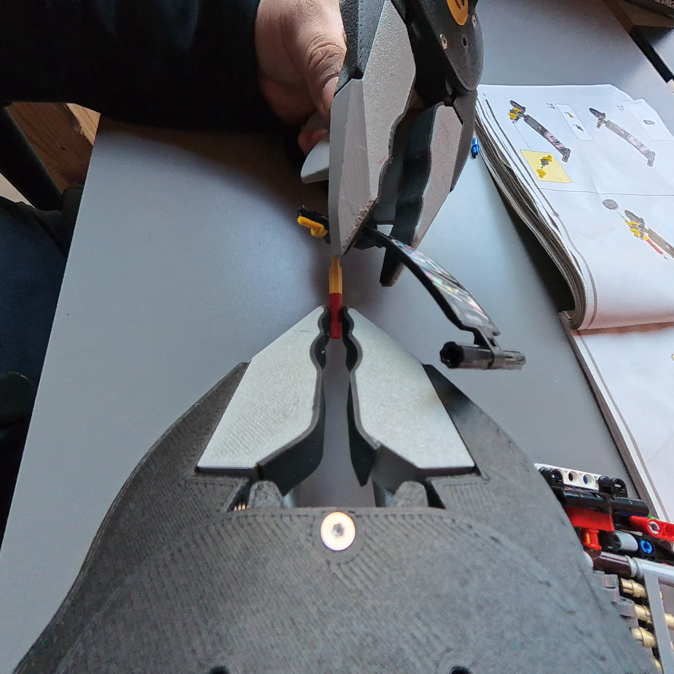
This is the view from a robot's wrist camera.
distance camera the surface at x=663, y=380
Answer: Around 7.3 inches.
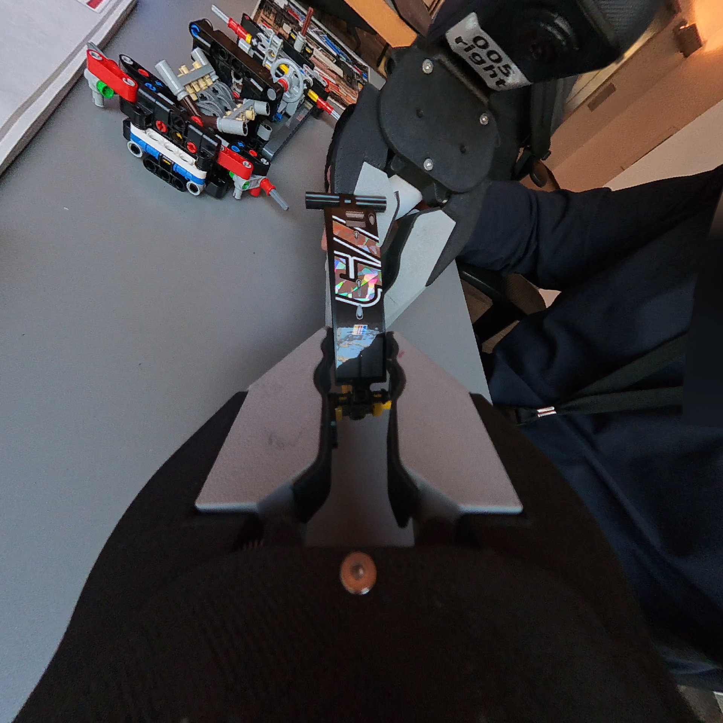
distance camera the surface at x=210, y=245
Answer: Around 7.0 inches.
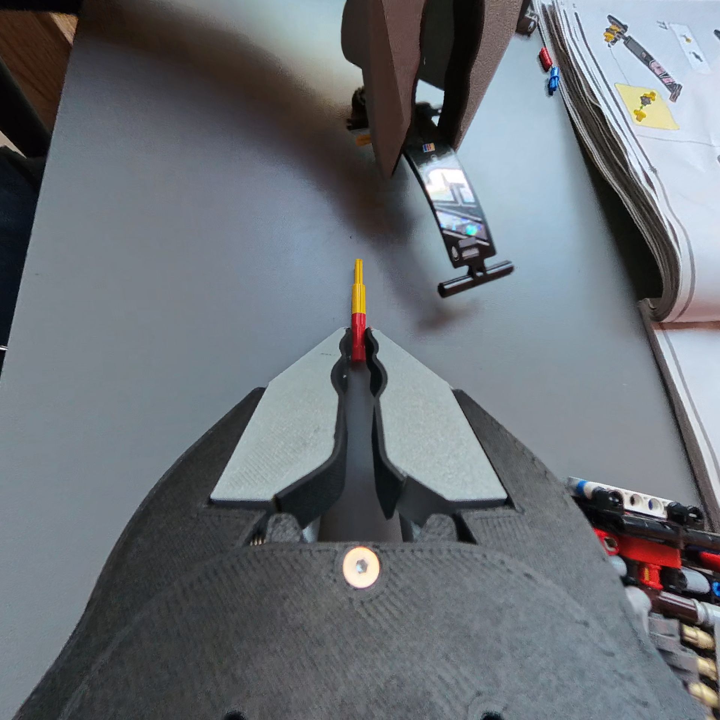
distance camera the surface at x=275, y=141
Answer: Around 7.2 inches.
